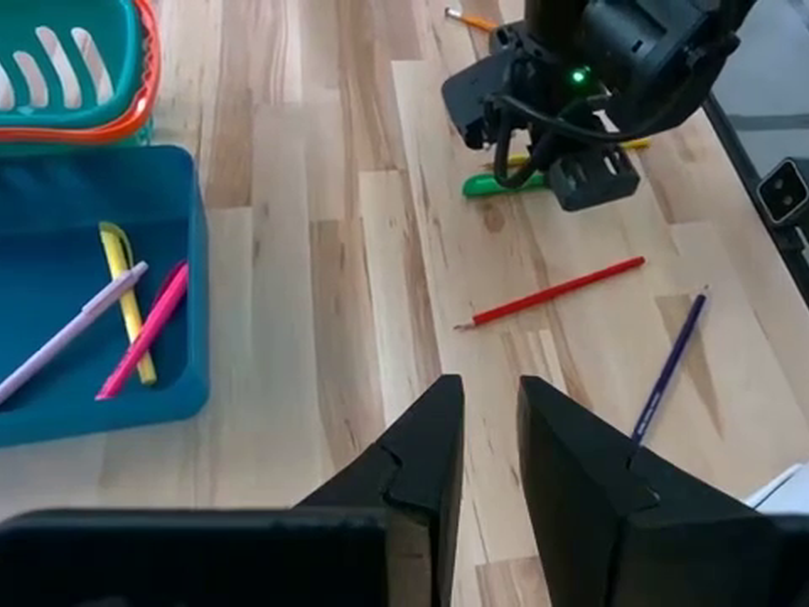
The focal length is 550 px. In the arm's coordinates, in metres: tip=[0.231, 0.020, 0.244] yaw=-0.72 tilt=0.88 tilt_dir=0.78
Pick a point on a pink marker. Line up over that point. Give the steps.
Pink marker: pixel (172, 294)
Spot straight below the gripper: (429, 554)
Error right in the image ≈ -0.189 m
Error up in the image ≈ 0.167 m
Image right, in the arm's axes = (cos(yaw), sin(yaw)) = (cos(-0.72), sin(-0.72)) = (0.752, -0.659)
Image up, in the arm's axes = (-sin(yaw), cos(yaw)) = (0.659, 0.752)
Move = error right * image right + error up * image up = -0.189 * (0.752, -0.659) + 0.167 * (0.659, 0.752) = (-0.032, 0.250) m
Goal = tip + move = (0.231, 0.020) + (-0.032, 0.250) = (0.199, 0.270) m
Length of the move = sqrt((-0.032)^2 + 0.250^2) = 0.252 m
Lined up before moving (within 0.02 m)? 0.252 >= 0.02, so no
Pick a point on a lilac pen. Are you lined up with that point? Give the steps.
Lilac pen: pixel (120, 285)
Spot straight below the gripper: (429, 554)
Error right in the image ≈ -0.219 m
Error up in the image ≈ 0.165 m
Image right, in the arm's axes = (cos(yaw), sin(yaw)) = (cos(-0.72), sin(-0.72)) = (0.752, -0.659)
Image up, in the arm's axes = (-sin(yaw), cos(yaw)) = (0.659, 0.752)
Move = error right * image right + error up * image up = -0.219 * (0.752, -0.659) + 0.165 * (0.659, 0.752) = (-0.056, 0.268) m
Goal = tip + move = (0.231, 0.020) + (-0.056, 0.268) = (0.175, 0.288) m
Length of the move = sqrt((-0.056)^2 + 0.268^2) = 0.274 m
Lined up (within 0.02 m)? 0.274 >= 0.02, so no
